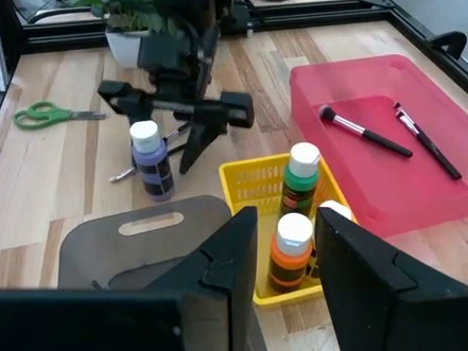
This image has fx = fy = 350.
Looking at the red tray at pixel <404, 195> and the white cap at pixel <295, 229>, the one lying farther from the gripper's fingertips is the red tray.
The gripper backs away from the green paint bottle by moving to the left.
